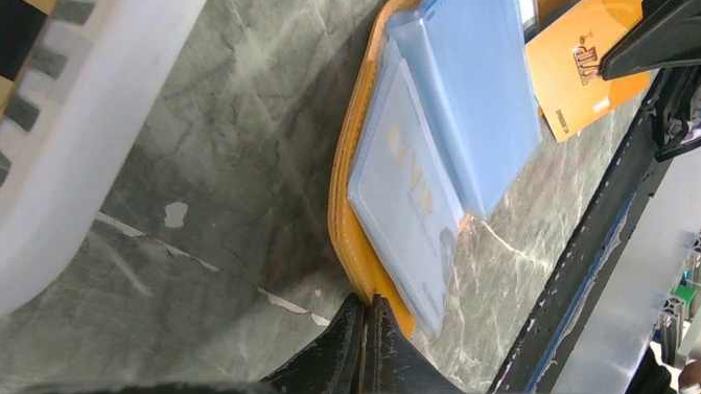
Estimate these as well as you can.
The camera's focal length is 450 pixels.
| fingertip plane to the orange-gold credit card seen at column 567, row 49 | 12.1 cm |
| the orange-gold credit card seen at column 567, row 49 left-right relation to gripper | right |
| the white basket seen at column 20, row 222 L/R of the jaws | left |
